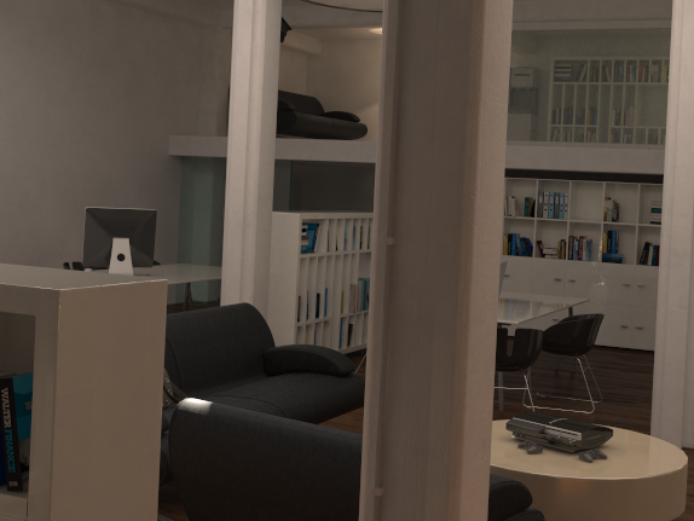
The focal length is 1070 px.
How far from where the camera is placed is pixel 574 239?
634 inches

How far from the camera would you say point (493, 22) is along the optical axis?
3995 millimetres

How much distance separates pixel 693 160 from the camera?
31.4ft

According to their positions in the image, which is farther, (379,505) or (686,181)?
(686,181)

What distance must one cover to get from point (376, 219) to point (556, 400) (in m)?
8.19

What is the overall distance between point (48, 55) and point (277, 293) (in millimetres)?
6013

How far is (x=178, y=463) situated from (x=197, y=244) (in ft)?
45.2

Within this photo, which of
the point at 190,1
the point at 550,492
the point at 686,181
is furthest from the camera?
the point at 190,1

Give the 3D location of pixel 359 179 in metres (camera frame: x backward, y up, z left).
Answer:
(-22.56, 1.71, -0.27)

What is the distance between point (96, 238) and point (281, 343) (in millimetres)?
2928

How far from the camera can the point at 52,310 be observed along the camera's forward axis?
10.7 feet

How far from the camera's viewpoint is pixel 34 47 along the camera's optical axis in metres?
15.7

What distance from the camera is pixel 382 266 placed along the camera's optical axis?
4084mm

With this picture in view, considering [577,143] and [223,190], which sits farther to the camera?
[223,190]

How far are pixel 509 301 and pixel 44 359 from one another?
10.1m

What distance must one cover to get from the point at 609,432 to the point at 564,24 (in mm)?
10674

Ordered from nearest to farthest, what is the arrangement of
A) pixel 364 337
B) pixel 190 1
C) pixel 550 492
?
pixel 550 492 < pixel 364 337 < pixel 190 1

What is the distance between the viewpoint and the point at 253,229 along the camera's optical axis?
38.6ft

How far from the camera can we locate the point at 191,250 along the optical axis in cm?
1916

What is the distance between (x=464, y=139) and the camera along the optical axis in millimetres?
3914

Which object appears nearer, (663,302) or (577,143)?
(663,302)

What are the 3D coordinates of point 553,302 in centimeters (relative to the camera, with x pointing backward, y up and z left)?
(-1301, -52, -251)

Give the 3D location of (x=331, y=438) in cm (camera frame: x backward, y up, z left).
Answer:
(-495, -81, 7)
